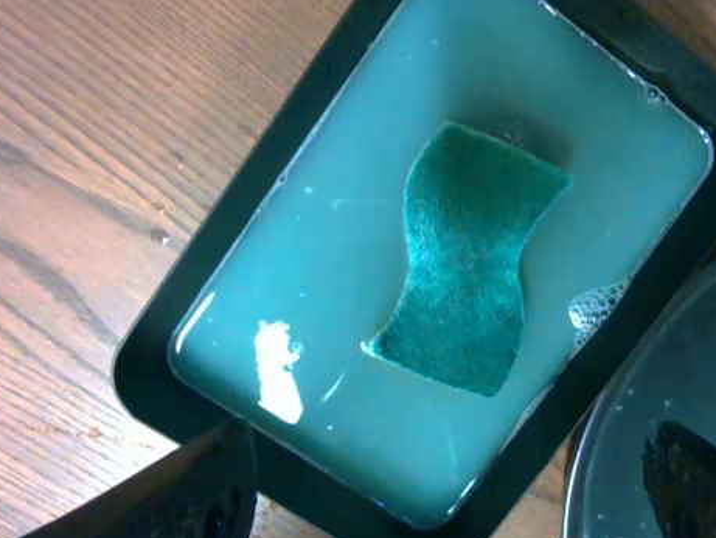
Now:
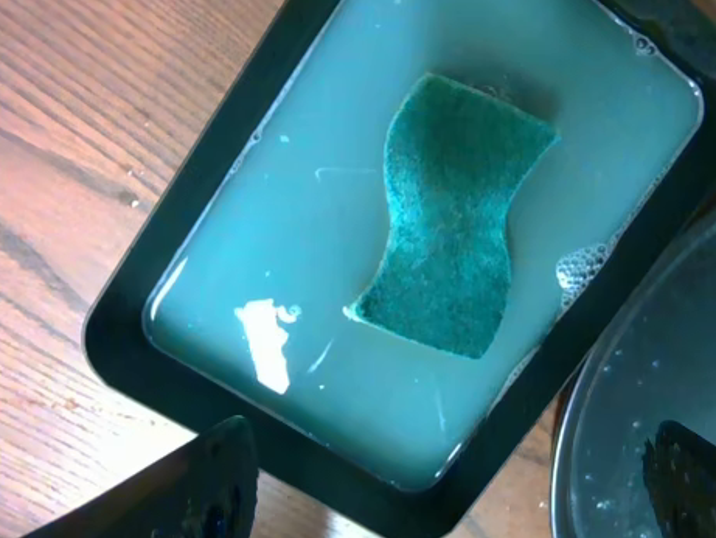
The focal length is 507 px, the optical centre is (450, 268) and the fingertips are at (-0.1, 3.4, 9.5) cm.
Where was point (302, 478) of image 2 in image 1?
[315, 511]
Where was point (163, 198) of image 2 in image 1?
[196, 236]
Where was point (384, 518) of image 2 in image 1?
out of view
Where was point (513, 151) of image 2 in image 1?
[527, 195]
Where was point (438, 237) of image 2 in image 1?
[455, 277]
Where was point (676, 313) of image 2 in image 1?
[688, 353]
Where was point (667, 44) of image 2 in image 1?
[677, 94]
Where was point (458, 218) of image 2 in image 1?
[474, 259]
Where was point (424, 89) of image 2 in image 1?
[443, 137]
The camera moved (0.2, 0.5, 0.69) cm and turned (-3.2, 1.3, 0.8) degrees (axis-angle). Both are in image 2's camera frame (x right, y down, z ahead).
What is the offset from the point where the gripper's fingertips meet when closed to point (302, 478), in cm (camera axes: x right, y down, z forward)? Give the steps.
Same point in image 1: (315, 511)
Lens distortion: small
Corrected for the turn = (315, 511) rotated by (3.2, -1.3, -0.8) degrees = (309, 480)
Parallax in x = 309 - 302 = 7 px, too small to triangulate
Depth ≈ 24.3 cm
Right of the camera = (x - centre x) * depth / focal length = (302 - 450) * 24.3 / 507 = -7.1 cm
Down from the camera = (y - centre y) * depth / focal length = (478 - 268) * 24.3 / 507 = 10.1 cm
From the fingertips = (right, down, depth) - fingertips = (-7.1, 10.1, 24.3) - (-0.1, 3.4, 9.5) = (-7.0, 6.7, 14.8) cm
Between the fingers? no
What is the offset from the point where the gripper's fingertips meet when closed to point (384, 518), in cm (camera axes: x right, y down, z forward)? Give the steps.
Same point in image 1: out of view, so can't triangulate
Depth ≈ 25.2 cm
Right of the camera = (x - centre x) * depth / focal length = (384 - 450) * 25.2 / 507 = -3.3 cm
Down from the camera = (y - centre y) * depth / focal length = (518 - 268) * 25.2 / 507 = 12.4 cm
From the fingertips = (right, down, depth) - fingertips = (-3.3, 12.4, 25.2) - (-0.1, 3.4, 9.5) = (-3.2, 9.0, 15.7) cm
Between the fingers? no
